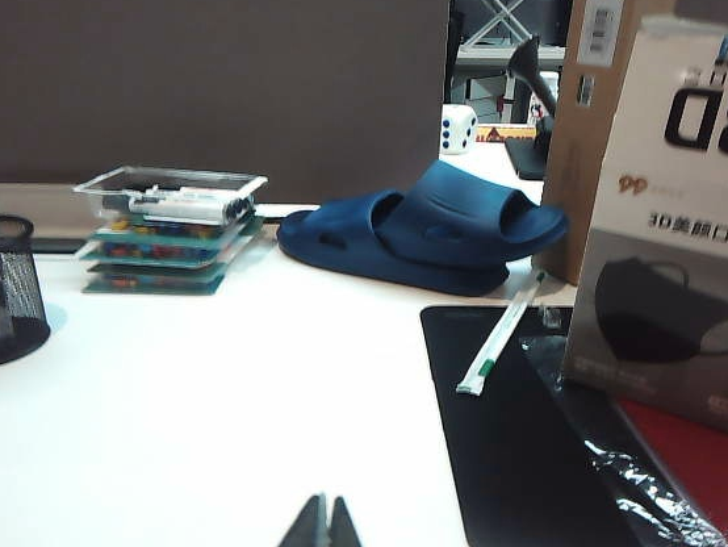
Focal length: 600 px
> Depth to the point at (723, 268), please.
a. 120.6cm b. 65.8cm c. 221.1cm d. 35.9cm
d
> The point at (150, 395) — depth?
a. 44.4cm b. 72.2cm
a
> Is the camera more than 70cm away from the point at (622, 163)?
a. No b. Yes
a
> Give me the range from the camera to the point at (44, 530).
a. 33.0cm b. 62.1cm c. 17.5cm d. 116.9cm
a
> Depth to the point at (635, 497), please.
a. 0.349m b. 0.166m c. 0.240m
a
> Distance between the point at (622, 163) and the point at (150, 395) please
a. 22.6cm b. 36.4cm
b
